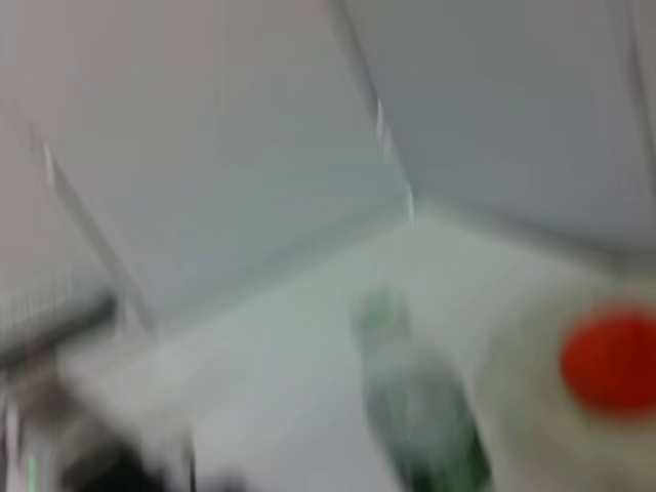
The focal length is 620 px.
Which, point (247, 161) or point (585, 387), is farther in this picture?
point (247, 161)

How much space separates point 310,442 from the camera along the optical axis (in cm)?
48.5

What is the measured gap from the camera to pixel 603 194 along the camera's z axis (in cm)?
57.9

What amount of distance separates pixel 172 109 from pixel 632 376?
0.578 m

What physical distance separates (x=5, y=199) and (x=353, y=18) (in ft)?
1.541

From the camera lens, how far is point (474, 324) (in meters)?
0.549

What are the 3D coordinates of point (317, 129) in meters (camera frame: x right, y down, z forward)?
(-0.024, -0.157, 0.826)

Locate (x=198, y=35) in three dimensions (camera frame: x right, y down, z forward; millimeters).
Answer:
(-162, -252, 742)

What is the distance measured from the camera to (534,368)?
0.439m

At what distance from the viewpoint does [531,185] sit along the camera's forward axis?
659 mm

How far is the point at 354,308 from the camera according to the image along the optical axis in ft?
2.093

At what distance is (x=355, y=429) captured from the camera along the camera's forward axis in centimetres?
48.0

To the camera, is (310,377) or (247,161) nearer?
(310,377)

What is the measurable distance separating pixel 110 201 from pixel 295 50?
29.6 centimetres

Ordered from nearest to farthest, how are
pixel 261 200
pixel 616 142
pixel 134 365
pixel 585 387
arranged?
pixel 585 387
pixel 616 142
pixel 134 365
pixel 261 200

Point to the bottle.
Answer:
(420, 411)

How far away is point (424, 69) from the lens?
0.720 metres

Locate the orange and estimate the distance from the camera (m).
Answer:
(612,359), 0.408 m

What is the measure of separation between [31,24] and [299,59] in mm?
306
